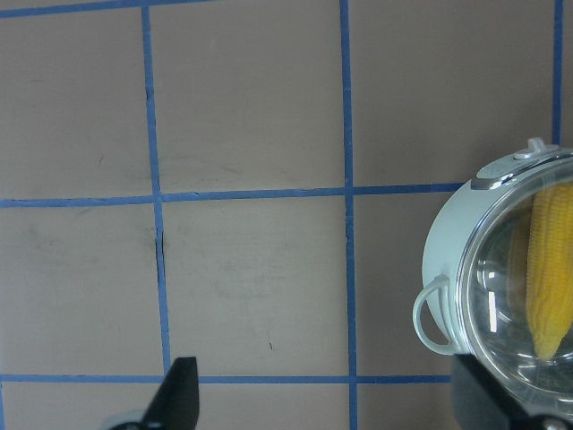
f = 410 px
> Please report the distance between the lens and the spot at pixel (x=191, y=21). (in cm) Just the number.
50
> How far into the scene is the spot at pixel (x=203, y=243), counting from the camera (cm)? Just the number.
52
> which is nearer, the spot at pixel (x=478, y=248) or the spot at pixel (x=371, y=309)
spot at pixel (x=478, y=248)
